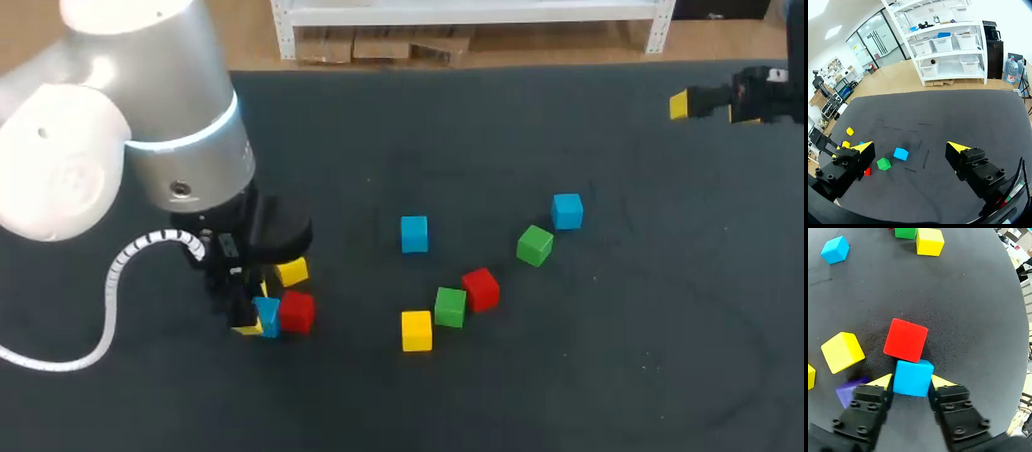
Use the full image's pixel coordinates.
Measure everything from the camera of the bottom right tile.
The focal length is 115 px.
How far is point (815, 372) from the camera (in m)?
0.109
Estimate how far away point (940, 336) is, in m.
0.124
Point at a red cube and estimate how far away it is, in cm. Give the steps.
Pixel: (906, 339)
Edge pixels: (887, 334), (923, 346)
Apparent size = sqrt((923 - 887)^2 + (346 - 334)^2) = 38 px
Actual size: about 3.1 cm
Depth = focal length * actual size / apparent size = 115 * 3.1 / 38 = 9.4 cm
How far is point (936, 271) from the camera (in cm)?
13.0
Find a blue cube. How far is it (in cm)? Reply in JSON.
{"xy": [913, 377], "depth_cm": 9.0}
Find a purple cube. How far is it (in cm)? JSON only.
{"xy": [849, 390], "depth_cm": 8.5}
